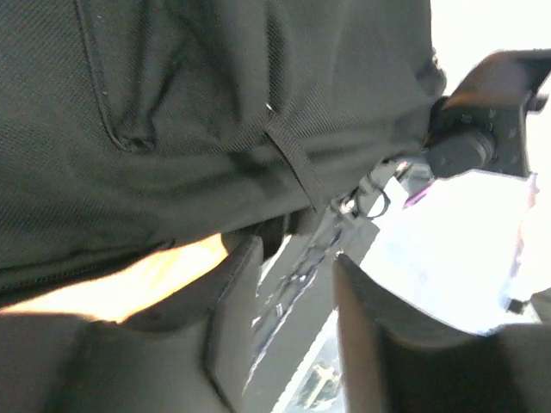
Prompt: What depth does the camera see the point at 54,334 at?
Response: 3.4 cm

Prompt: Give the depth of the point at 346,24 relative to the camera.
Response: 16.5 cm

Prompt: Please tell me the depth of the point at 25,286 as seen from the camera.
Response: 13.1 cm

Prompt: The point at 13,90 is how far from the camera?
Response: 11.5 cm

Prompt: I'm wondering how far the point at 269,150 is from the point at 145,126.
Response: 5.6 cm

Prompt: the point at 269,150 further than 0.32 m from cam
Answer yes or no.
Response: no

